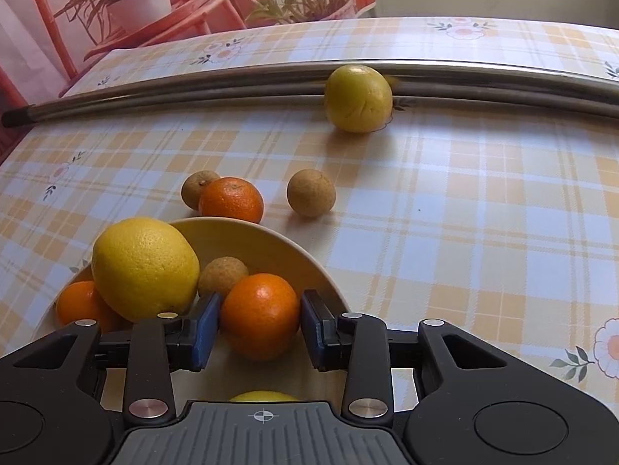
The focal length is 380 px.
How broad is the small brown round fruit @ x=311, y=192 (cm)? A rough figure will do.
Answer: It's about 3 cm across.
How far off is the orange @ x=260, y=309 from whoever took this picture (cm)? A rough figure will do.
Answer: Estimated at 13 cm.
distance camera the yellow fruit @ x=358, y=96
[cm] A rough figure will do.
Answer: It's about 22 cm away.
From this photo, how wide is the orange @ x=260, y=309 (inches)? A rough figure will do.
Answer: That'd be about 1 in.
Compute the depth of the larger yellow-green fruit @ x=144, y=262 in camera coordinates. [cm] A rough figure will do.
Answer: 17 cm.
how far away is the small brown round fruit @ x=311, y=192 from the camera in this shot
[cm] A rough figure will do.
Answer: 20 cm or so.
